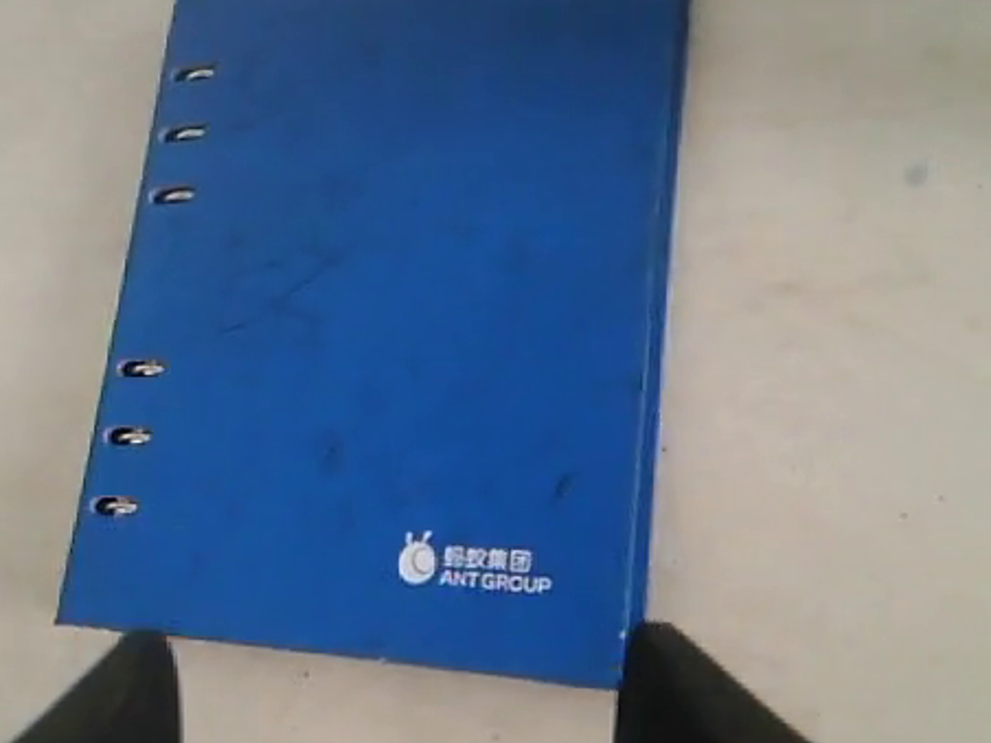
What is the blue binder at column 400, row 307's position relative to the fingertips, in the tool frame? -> Should be 0.3 cm right, 0.5 cm up and 15.4 cm forward.
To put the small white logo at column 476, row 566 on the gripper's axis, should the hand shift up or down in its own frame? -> In the end effector's frame, the vertical direction toward the small white logo at column 476, row 566 is down.
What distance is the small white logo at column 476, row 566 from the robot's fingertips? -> 11.6 cm from the fingertips.
